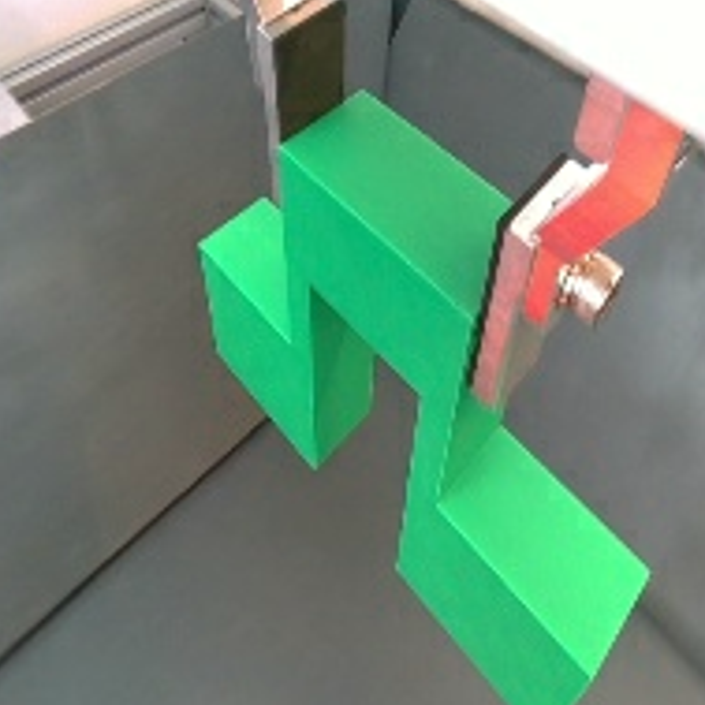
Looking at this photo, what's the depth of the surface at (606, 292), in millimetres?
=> 110 mm, roughly.
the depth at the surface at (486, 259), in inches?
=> I'd say 5.4 in.
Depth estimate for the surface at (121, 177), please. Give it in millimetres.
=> The depth is 393 mm.
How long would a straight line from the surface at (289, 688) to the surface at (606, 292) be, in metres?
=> Close to 0.308 m.
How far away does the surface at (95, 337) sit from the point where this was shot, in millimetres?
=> Approximately 386 mm.
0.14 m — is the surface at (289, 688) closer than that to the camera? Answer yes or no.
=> No.
